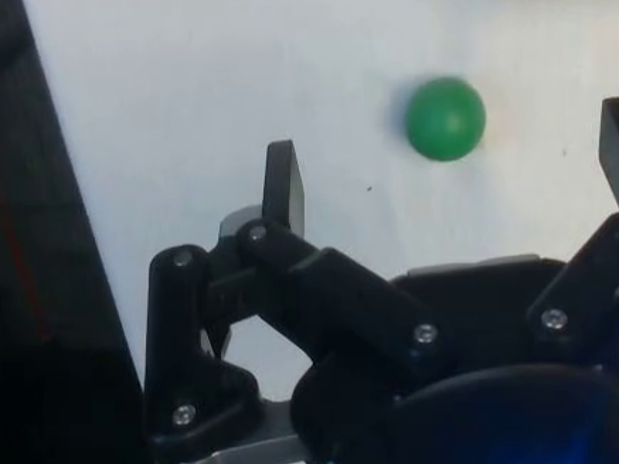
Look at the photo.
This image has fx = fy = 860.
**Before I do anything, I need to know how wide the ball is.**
Around 4.2 cm across.

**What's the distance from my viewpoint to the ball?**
43.6 cm.

